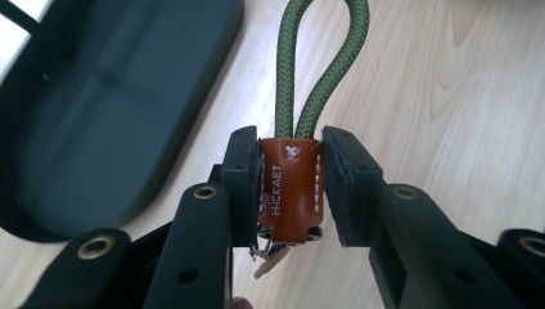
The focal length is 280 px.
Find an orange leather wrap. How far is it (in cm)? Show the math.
Pixel: (292, 170)
Endpoints: (291, 139), (291, 243)
Size in the image = 243 - 139 = 104 px
Physical size: about 3.4 cm
Depth = focal length * physical size / size in the image = 280 * 3.4 / 104 = 9.2 cm
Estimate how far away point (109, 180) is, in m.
0.239
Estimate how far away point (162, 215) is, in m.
0.230
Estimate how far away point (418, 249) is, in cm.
5.6
